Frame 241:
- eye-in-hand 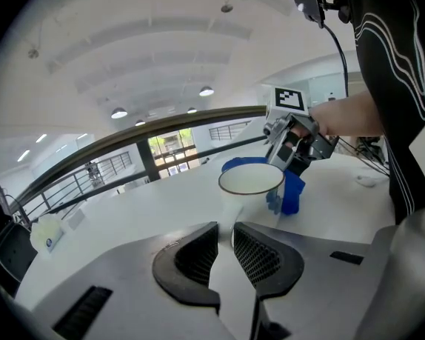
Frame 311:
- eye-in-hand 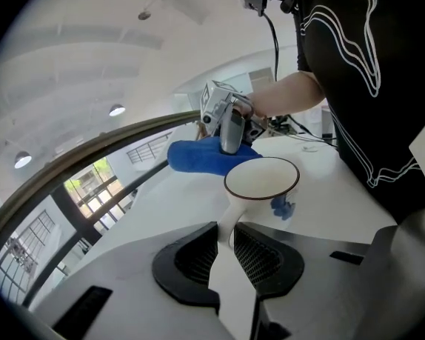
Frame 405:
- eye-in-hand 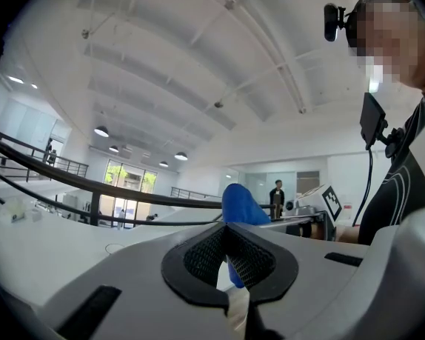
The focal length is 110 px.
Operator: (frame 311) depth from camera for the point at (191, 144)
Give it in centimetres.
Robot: 15.2
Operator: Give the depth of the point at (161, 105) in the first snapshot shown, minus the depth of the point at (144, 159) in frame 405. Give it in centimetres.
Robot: -74.6
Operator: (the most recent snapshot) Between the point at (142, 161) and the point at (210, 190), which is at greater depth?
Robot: point at (142, 161)
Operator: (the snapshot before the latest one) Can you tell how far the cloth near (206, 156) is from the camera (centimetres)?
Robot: 14.5
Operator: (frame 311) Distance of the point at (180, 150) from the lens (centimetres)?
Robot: 14.5
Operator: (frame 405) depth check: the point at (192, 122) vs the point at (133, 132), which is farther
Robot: point at (133, 132)
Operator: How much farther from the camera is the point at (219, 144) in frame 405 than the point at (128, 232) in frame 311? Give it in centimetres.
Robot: 396.5
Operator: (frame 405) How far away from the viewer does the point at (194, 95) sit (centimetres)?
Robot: 259.6
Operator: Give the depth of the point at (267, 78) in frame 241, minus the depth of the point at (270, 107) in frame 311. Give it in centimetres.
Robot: 227.0
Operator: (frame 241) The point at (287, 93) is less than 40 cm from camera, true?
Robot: yes
